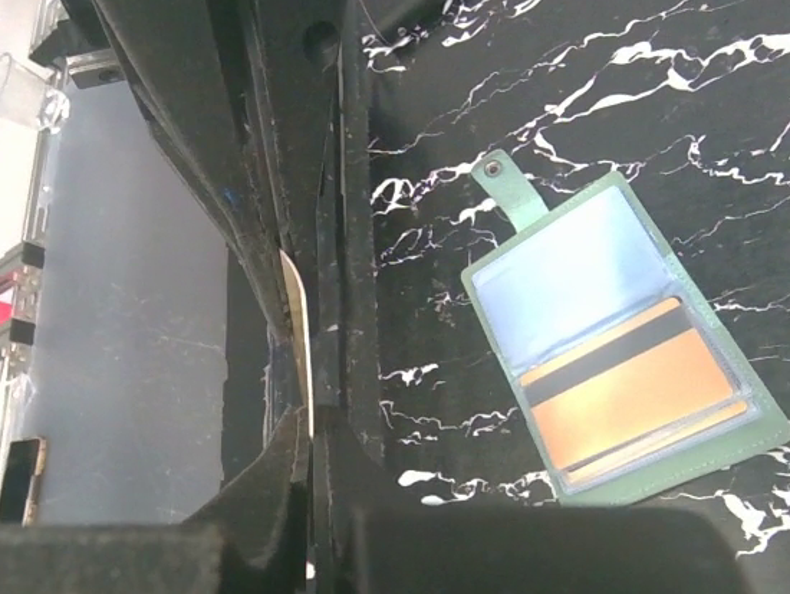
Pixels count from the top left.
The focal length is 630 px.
Need to know how long the orange-gold credit card near (641, 378) is before moving on. Use a full sentence. The real-world length of the orange-gold credit card near (641, 378) comes to approximately 84 millimeters.
For my lab report, what is the width of the orange-gold credit card near (641, 378)? Use a full sentence. Width-wise, the orange-gold credit card near (641, 378) comes in at 53 millimeters.
Let me know the depth of the orange-gold credit card near (641, 378). Use a full sentence. From where the picture was taken, the orange-gold credit card near (641, 378) is about 292 millimeters away.
